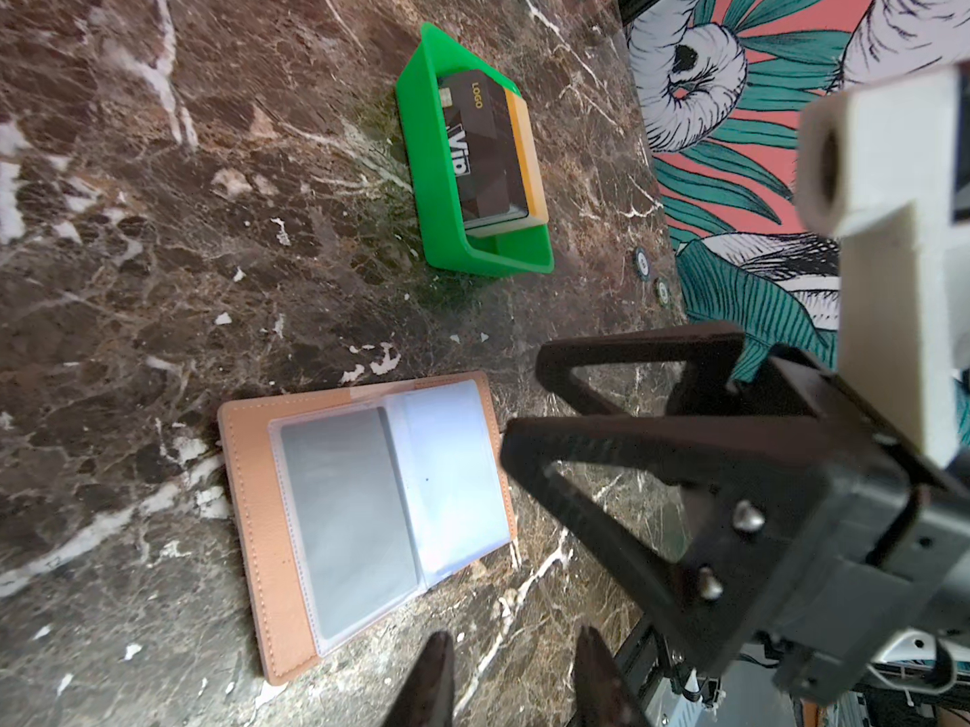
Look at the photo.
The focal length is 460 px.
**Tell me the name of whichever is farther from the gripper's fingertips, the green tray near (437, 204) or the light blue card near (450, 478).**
the green tray

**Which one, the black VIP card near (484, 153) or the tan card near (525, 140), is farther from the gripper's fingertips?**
the tan card

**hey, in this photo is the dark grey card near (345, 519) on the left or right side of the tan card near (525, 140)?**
left

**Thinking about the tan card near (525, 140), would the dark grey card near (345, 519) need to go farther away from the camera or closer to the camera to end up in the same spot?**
farther

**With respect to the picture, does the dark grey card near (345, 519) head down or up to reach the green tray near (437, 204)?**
up

